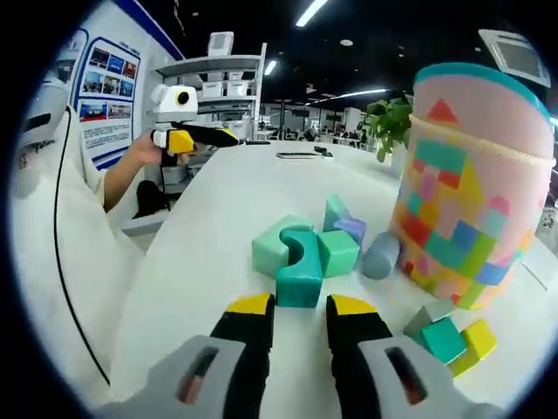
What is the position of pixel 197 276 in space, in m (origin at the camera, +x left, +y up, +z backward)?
(0.082, -0.053, -0.134)

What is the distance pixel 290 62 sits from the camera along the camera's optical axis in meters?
3.163

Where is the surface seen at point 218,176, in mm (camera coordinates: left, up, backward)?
(181, 88, -405)

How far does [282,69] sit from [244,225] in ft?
16.212

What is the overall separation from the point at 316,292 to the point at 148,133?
342 millimetres

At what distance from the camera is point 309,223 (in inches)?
6.71

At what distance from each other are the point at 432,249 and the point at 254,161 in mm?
557

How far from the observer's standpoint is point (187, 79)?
2422 mm

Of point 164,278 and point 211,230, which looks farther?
point 211,230

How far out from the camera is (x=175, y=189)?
2.023 m

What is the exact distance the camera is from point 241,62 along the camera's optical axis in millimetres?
1666

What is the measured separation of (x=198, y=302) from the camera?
0.110 meters

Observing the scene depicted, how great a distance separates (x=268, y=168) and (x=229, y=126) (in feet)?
6.351

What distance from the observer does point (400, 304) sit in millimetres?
119

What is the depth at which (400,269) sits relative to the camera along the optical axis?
158 millimetres

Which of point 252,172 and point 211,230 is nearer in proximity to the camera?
point 211,230

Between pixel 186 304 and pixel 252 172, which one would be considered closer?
pixel 186 304

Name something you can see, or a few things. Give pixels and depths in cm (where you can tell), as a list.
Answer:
- teal arch block [299, 278]: 10.8 cm
- wall [110, 109]
- white table [209, 210]: 24.4 cm
- tub [469, 197]
- yellow block [479, 340]
